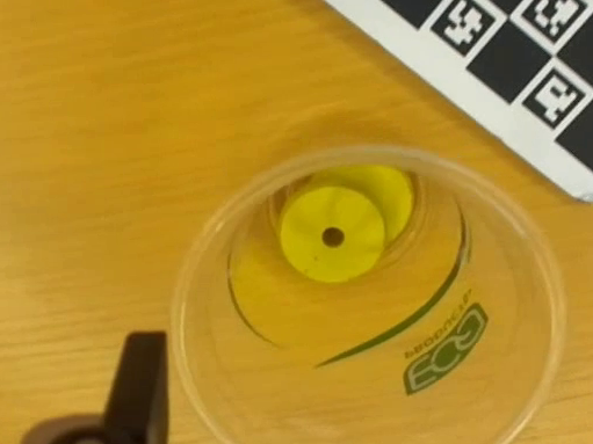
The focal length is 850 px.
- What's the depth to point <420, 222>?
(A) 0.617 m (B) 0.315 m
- B
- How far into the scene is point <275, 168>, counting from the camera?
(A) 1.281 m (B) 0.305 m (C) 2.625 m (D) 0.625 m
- B
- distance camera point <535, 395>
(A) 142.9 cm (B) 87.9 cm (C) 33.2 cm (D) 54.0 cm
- C
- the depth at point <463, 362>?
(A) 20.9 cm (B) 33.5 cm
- B
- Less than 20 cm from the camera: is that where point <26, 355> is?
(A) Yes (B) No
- B
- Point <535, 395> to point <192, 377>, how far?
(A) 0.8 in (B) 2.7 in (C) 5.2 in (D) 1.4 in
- C
